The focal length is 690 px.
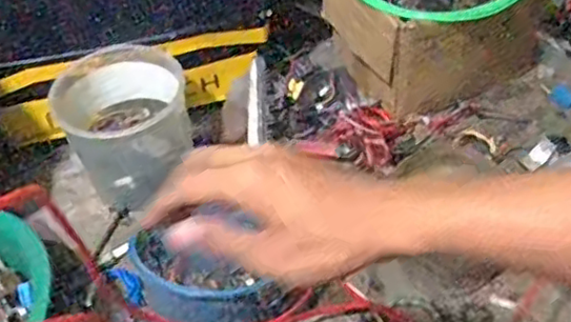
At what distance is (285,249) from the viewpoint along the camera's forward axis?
1.258ft

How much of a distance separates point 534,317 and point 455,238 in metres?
0.473

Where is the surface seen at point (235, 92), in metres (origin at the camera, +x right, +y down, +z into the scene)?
(-0.071, -0.099, 0.997)

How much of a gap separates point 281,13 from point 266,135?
190mm

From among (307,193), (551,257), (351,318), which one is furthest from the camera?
(351,318)

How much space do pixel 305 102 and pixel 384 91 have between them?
119 millimetres

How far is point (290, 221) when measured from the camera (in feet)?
1.247

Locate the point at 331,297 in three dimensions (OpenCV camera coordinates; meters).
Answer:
(0.056, 0.161, 0.830)

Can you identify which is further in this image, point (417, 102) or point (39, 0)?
point (417, 102)

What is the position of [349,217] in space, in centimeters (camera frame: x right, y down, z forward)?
(3.6, 3.1, 38.5)

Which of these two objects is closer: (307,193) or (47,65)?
(307,193)

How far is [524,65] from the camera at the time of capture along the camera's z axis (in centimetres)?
106.7

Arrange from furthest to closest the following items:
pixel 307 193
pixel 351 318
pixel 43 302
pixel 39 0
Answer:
1. pixel 39 0
2. pixel 351 318
3. pixel 43 302
4. pixel 307 193

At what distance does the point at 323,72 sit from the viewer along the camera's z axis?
1041 millimetres

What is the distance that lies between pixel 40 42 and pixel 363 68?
43.9 centimetres

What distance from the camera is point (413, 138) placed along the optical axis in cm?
97.9

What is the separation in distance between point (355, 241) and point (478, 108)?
698 millimetres

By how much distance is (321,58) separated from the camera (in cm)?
104.1

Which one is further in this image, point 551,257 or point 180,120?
point 180,120

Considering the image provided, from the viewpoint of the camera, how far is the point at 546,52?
3.498 ft

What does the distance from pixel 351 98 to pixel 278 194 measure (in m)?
0.657

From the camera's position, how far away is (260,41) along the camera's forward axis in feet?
3.348

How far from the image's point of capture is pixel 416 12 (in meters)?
0.905
